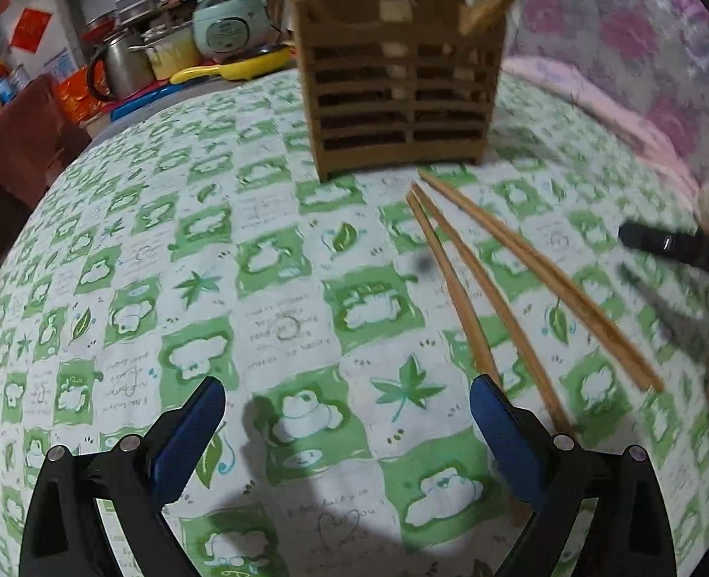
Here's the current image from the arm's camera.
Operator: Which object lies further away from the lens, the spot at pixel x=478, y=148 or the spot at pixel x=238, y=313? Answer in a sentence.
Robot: That's the spot at pixel x=478, y=148.
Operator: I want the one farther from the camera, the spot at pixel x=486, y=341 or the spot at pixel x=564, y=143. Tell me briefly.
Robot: The spot at pixel x=564, y=143.
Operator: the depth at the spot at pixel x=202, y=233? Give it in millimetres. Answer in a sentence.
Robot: It's roughly 188 mm from the lens.
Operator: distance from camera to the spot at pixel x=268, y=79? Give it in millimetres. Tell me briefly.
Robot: About 417 mm from the camera.
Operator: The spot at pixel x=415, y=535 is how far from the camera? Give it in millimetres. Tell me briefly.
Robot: 88 mm from the camera.
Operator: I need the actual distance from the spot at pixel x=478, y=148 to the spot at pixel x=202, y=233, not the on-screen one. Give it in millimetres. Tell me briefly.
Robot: About 223 mm apart.
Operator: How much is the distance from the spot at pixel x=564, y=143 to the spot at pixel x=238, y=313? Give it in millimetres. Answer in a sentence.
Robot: The distance is about 382 mm.
